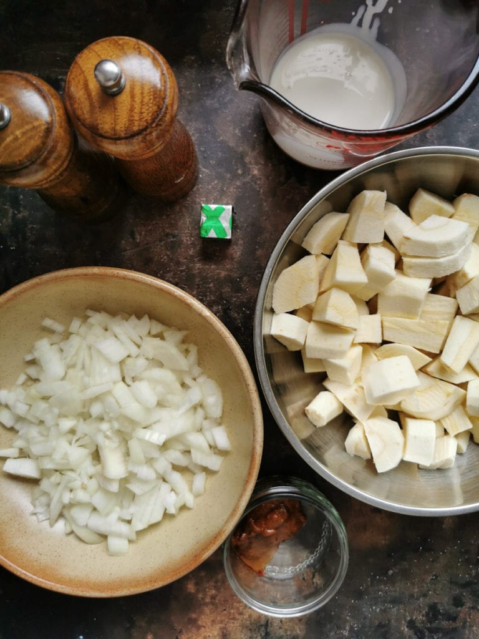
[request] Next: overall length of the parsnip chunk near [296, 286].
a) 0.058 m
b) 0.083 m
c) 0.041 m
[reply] c) 0.041 m
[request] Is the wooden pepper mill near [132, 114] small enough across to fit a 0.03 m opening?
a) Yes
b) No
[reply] b) No
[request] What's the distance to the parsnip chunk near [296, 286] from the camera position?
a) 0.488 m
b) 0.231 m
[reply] a) 0.488 m
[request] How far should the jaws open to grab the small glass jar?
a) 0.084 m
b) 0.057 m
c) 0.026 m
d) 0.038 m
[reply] a) 0.084 m
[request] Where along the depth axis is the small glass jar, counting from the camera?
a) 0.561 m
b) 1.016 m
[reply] a) 0.561 m
